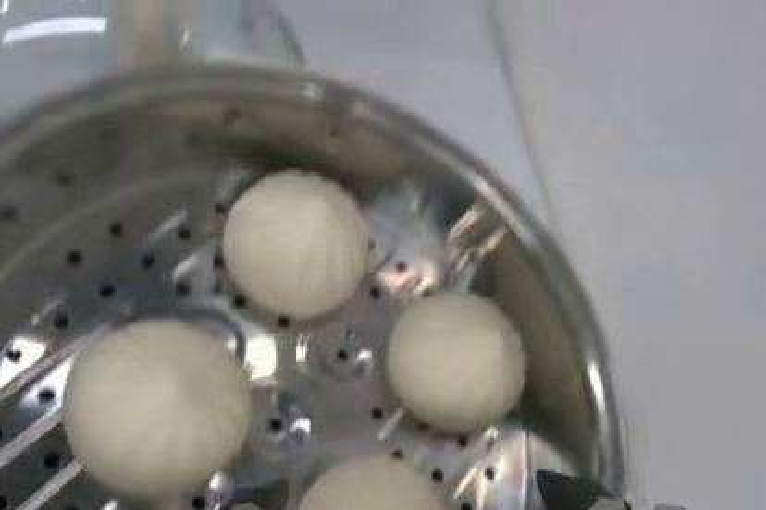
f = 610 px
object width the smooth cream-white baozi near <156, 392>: 7.1 cm
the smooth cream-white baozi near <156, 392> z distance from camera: 23.4 cm
